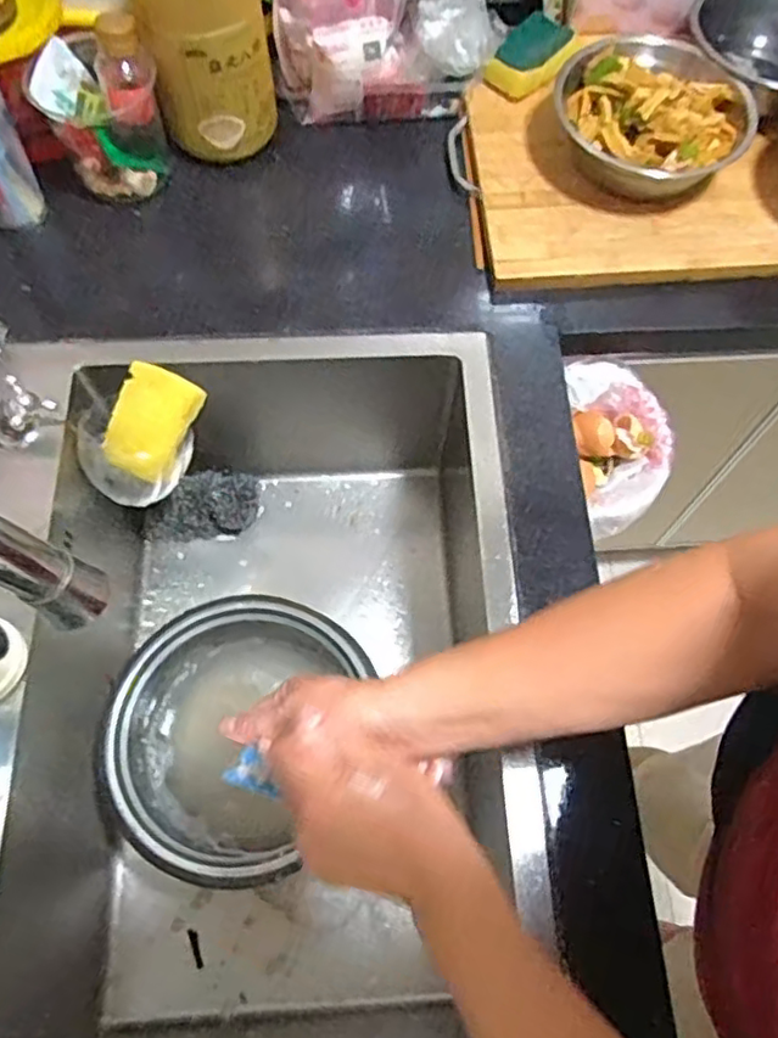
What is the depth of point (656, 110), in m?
0.682
